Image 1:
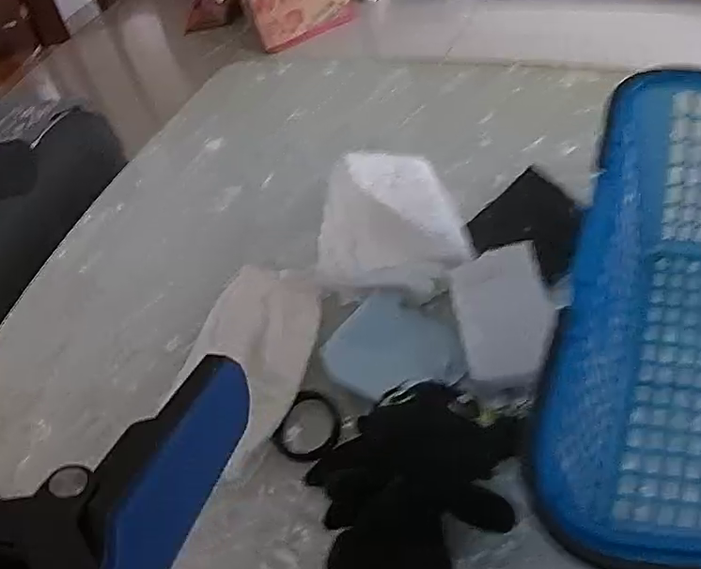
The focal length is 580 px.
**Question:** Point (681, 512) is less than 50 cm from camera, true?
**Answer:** Yes

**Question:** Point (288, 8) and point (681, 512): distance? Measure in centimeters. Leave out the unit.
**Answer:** 159.7

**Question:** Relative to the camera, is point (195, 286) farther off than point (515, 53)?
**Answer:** No

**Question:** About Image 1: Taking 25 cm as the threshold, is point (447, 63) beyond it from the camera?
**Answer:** Yes

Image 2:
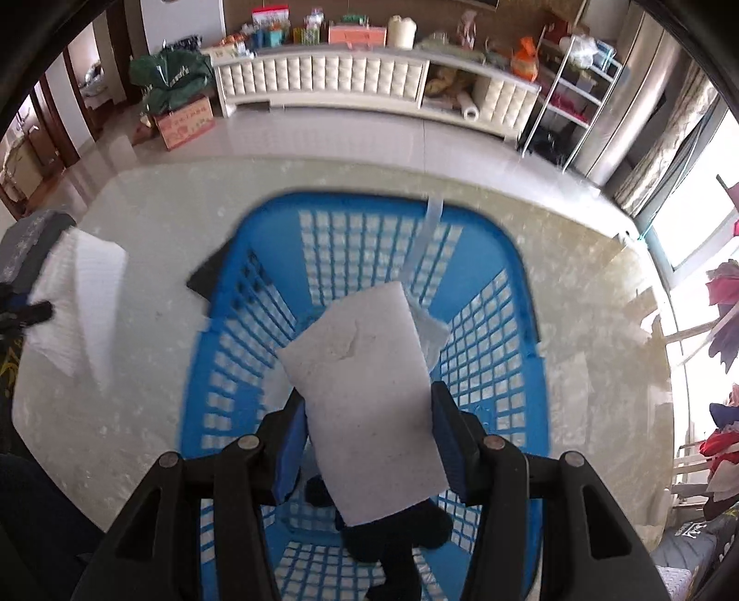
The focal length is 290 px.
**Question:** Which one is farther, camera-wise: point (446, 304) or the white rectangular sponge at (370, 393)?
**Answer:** point (446, 304)

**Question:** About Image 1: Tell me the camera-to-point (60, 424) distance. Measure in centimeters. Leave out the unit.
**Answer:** 37.4

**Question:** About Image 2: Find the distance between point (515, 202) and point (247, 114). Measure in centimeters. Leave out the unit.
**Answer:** 156.1

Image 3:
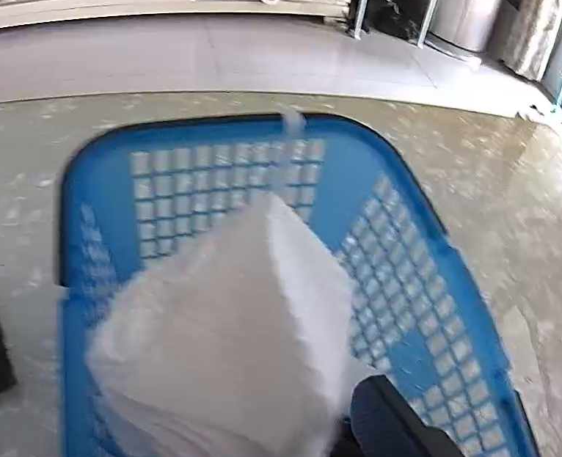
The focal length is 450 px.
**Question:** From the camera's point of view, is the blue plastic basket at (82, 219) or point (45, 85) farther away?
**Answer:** point (45, 85)

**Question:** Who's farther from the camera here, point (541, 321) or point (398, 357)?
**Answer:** point (541, 321)

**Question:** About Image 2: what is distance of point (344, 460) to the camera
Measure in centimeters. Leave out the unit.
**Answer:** 10.1

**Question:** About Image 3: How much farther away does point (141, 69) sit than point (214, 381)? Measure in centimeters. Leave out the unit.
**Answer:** 109.2

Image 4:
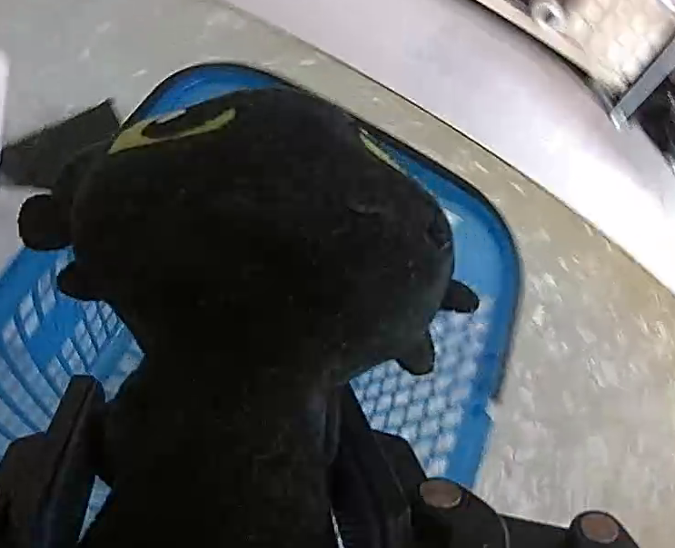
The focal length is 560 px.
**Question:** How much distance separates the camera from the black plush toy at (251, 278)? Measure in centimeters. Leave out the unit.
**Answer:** 9.3

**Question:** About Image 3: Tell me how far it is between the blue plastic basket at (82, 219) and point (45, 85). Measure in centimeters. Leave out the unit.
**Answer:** 117.4

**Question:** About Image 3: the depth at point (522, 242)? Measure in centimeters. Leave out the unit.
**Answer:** 42.5

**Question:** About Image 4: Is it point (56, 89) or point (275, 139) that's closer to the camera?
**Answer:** point (275, 139)

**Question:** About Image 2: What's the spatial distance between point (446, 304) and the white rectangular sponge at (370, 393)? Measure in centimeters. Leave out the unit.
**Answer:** 14.5

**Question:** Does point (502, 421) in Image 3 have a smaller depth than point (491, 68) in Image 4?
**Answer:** Yes

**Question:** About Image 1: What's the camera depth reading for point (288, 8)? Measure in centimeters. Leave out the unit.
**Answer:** 150.6

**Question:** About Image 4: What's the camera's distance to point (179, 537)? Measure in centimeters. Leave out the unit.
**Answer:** 7.3

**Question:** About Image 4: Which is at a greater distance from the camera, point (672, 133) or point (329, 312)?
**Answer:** point (672, 133)

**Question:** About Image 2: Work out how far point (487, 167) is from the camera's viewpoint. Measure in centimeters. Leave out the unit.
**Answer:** 111.8

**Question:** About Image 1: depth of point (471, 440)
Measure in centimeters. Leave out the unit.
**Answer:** 26.9

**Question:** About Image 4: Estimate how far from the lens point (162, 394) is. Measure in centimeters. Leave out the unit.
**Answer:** 9.0

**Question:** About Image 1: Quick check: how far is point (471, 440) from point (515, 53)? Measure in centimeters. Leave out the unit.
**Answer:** 123.8

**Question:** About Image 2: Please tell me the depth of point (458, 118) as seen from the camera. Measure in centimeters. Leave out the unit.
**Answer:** 117.5

